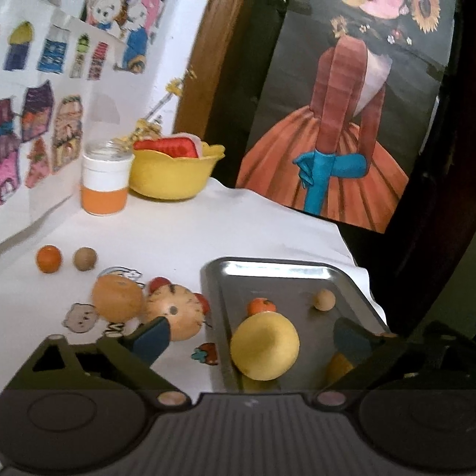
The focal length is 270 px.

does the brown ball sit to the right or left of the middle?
left
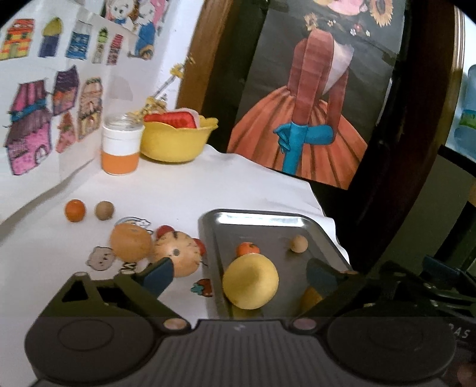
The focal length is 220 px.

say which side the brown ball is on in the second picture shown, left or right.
left
